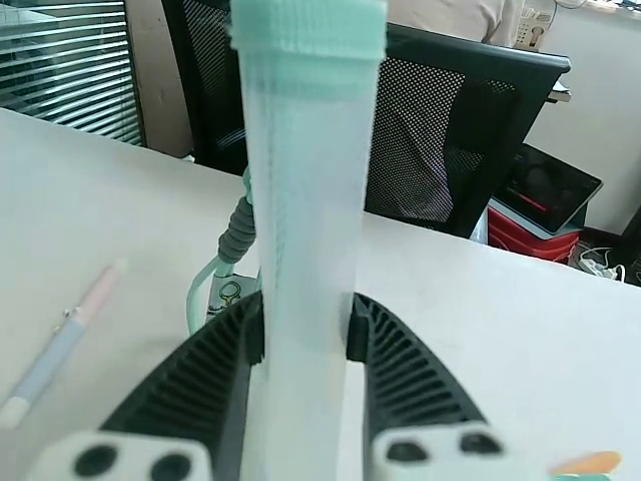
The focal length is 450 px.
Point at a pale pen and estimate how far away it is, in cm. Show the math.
Location: (60, 346)
Opposite edges: (52, 337), (72, 351)
Size in the image = sqrt((72 - 52)^2 + (351 - 337)^2) = 24 px
True size ≈ 1.4 cm
Distance from the camera = focal length * true size / size in the image = 450 * 1.4 / 24 = 26.2 cm
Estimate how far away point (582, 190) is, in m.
1.311
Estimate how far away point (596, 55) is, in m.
1.814
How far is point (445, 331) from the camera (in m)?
0.317
